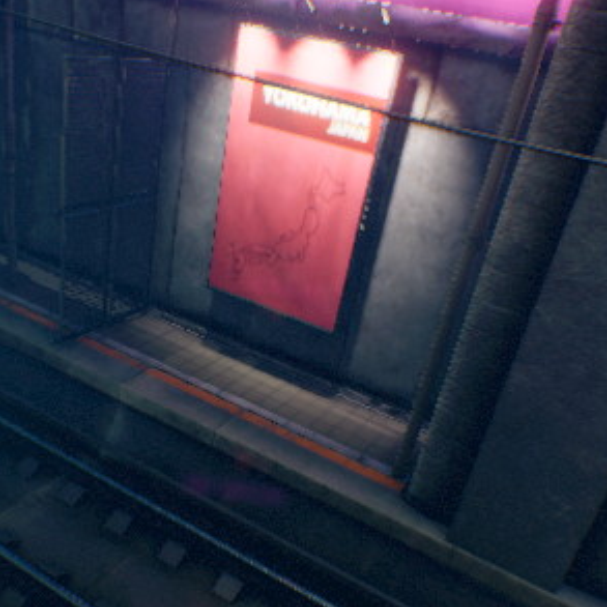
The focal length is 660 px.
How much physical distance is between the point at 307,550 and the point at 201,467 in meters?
2.24

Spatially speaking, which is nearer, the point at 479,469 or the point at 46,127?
the point at 479,469

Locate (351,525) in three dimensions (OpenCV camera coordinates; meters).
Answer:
(0.70, 3.34, 9.66)

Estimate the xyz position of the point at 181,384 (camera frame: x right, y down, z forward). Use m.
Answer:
(-2.19, 1.47, 11.53)

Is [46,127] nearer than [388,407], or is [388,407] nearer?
[388,407]

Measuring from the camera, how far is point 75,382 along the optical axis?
11.8 metres

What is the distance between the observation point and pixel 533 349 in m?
7.85

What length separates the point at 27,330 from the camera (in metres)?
12.3

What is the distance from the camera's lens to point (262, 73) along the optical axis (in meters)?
10.8

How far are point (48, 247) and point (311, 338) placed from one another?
683 centimetres

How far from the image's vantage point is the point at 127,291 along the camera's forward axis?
1429 centimetres

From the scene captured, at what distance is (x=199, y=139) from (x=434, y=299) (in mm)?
5173

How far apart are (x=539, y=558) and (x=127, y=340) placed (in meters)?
8.11

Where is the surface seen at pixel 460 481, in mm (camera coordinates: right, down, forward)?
(2160, 2506, 9111)

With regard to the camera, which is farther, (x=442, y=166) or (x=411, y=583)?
(x=442, y=166)

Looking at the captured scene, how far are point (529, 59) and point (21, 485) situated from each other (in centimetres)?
923

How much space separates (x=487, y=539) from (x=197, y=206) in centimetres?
792

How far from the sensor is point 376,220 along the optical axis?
1129 cm

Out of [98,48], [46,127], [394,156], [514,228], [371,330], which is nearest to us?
[514,228]

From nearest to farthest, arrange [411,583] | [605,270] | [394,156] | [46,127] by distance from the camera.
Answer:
[605,270] < [411,583] < [394,156] < [46,127]

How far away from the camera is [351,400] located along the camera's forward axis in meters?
12.1

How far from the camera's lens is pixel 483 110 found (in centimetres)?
1009

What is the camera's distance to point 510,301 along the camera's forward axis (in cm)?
822
